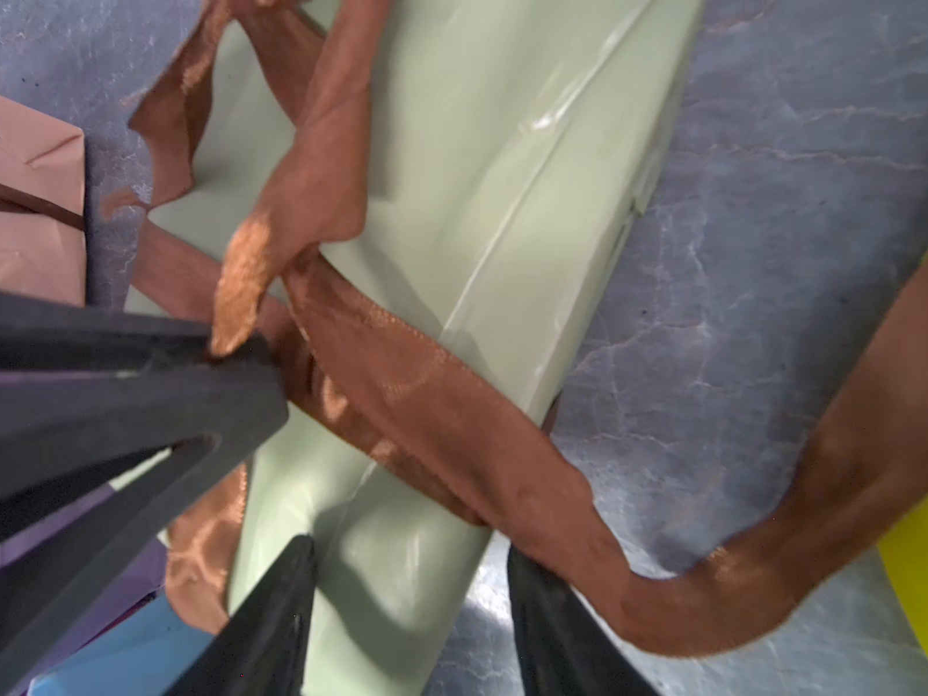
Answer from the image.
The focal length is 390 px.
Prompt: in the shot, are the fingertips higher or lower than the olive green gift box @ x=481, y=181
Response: Lower.

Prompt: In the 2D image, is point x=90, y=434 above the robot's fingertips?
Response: Yes.

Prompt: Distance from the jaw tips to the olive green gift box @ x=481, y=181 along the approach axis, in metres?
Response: ~0.02 m.

